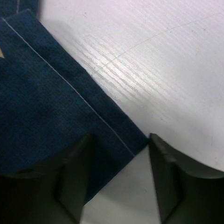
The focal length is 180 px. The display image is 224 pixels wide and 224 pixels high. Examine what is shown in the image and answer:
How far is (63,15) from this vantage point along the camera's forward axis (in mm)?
151

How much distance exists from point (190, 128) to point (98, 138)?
0.241 feet

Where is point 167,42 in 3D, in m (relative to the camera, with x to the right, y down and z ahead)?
(0.045, -0.056, 0.144)

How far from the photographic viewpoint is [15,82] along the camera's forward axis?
0.467 feet

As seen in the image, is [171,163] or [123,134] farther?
[123,134]

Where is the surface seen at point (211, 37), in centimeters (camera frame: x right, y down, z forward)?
(8.0, -5.9, 14.1)

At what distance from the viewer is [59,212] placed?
73 millimetres

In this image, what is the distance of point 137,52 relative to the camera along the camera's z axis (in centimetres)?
14.7

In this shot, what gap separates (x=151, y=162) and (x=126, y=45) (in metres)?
0.09

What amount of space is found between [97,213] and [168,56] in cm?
14.2

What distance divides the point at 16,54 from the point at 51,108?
0.160ft

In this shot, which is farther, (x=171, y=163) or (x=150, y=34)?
(x=150, y=34)

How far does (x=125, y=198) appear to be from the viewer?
0.498 feet

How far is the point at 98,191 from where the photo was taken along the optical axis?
151 mm

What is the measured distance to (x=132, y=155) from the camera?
14.6cm

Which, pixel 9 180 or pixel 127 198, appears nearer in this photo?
pixel 9 180

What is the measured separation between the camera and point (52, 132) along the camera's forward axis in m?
0.14

